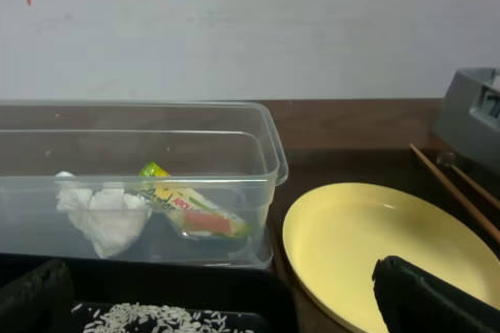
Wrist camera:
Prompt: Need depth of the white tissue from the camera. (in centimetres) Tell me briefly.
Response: 25.6 cm from the camera.

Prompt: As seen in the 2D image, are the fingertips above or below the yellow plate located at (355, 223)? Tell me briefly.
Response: In the 2D image, the fingertips are below the yellow plate located at (355, 223).

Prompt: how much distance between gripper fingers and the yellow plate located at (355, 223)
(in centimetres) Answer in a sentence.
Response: I'd put it at 28.7 cm.

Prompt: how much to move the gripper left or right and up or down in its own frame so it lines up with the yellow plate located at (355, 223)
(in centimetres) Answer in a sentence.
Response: It's 13.9 cm right and 14.0 cm down in the gripper's frame.

